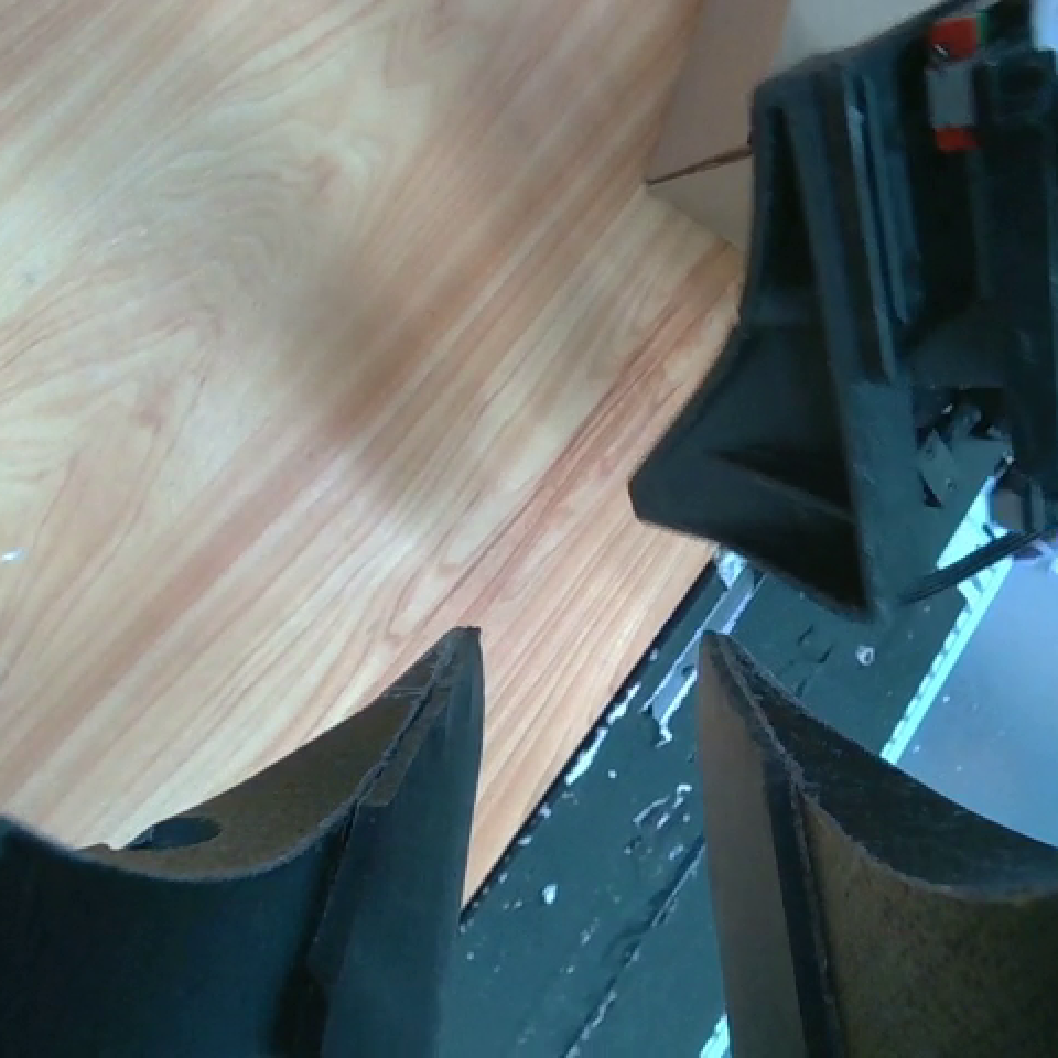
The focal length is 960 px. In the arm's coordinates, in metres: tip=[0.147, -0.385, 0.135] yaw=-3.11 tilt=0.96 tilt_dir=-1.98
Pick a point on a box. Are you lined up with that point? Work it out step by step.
Box: at (686, 175)
Going straight down, the gripper lands at: (342, 575)
Gap right in the image ≈ 0.096 m
Gap up in the image ≈ 0.118 m
Image right, in the arm's axes = (cos(yaw), sin(yaw)) = (cos(-3.11), sin(-3.11)) = (-1.000, -0.032)
Image up, in the arm's axes = (-sin(yaw), cos(yaw)) = (0.032, -1.000)
Move = gap right × image right + gap up × image up = 0.096 × (-1.000, -0.032) + 0.118 × (0.032, -1.000) = (-0.092, -0.121) m
Goal = tip + move = (0.147, -0.385) + (-0.092, -0.121) = (0.055, -0.506) m
Distance to move = √((-0.092)² + (-0.121)²) = 0.152 m
Lined up (within 0.02 m)? 0.152 ≥ 0.02, so no
